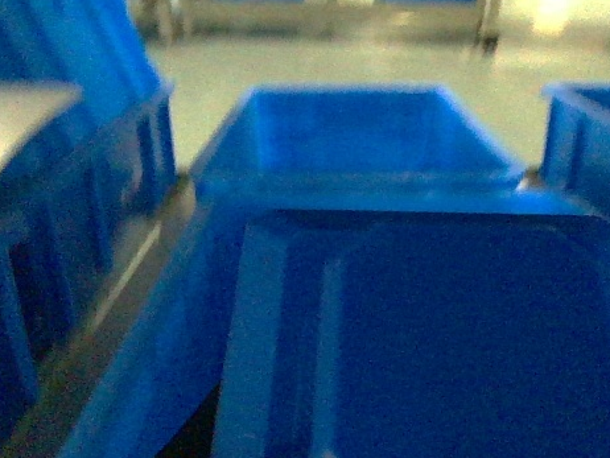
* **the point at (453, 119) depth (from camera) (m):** 0.72
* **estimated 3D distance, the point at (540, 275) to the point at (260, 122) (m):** 0.83
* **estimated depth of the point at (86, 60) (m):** 0.64
